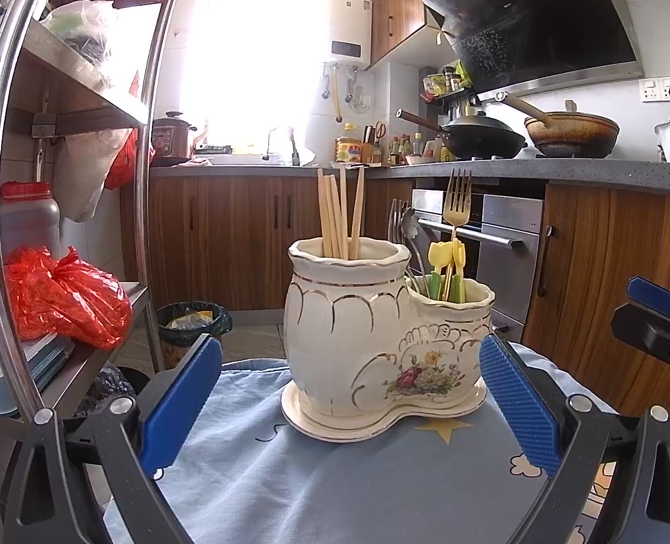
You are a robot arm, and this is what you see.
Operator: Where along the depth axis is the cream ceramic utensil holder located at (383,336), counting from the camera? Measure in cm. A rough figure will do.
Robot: Around 20 cm.
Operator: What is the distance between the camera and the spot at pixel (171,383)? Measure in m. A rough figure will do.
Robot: 0.08 m, roughly.
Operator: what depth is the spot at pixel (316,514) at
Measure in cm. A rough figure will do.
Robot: 16 cm or so.
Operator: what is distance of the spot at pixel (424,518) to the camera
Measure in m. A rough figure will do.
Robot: The spot at pixel (424,518) sits about 0.16 m away.
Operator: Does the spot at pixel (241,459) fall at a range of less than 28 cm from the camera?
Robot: Yes
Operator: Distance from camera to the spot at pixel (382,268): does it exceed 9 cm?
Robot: Yes
